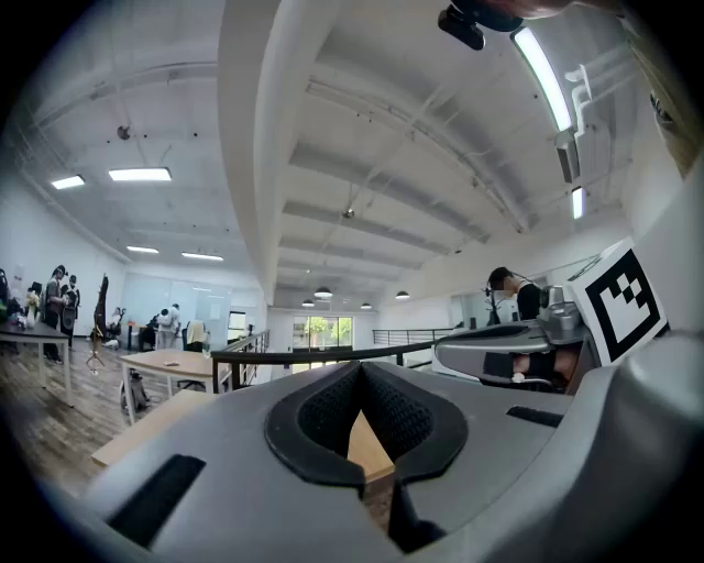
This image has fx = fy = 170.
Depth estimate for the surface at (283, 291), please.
669.3 cm
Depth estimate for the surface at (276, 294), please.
658.2 cm
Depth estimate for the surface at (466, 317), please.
598.6 cm
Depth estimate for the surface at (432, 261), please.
616.2 cm
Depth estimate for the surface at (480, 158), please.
177.7 cm
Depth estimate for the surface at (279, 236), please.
439.9 cm
